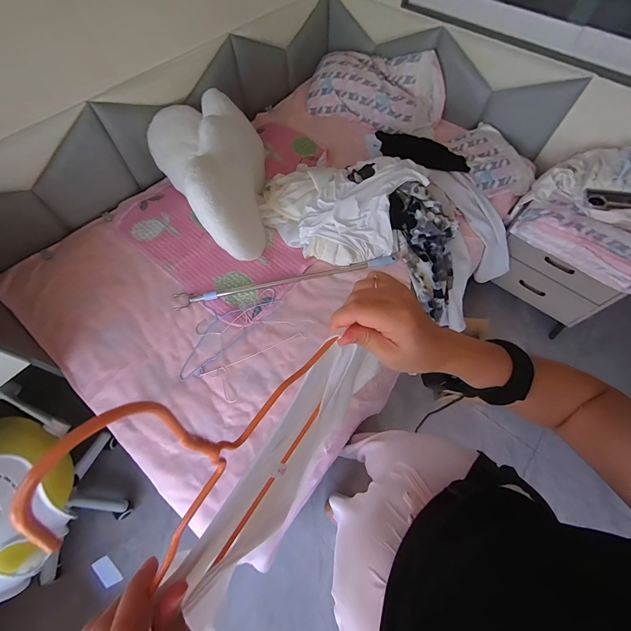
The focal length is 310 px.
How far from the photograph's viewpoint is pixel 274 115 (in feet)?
4.775

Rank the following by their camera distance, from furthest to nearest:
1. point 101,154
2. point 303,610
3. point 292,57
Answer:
point 292,57
point 101,154
point 303,610

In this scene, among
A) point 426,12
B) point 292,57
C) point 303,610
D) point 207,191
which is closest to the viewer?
point 207,191

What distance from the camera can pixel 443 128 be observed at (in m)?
1.376

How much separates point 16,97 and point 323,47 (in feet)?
4.208

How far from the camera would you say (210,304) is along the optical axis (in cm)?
100.7

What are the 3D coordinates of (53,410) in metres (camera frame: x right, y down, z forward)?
(-0.899, 0.326, 1.053)

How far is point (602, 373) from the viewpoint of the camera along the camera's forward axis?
1.484 m

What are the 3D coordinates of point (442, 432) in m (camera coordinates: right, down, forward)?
(0.550, 0.505, 1.324)

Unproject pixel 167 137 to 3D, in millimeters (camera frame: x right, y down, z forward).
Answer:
(-525, -632, 1091)

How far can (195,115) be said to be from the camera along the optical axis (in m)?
1.115

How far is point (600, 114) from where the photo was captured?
1.119 metres

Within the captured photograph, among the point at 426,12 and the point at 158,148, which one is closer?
the point at 158,148

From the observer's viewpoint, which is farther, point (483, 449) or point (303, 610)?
point (483, 449)

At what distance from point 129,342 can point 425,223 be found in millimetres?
1010

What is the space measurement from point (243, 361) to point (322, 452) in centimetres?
34.4

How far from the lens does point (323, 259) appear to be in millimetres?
1077

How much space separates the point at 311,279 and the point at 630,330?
5.267 feet

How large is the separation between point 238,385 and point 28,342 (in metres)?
0.599

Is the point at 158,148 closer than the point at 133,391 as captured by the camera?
No

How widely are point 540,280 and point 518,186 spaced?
0.398 metres

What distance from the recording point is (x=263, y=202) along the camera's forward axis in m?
1.144

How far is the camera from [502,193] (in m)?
1.227
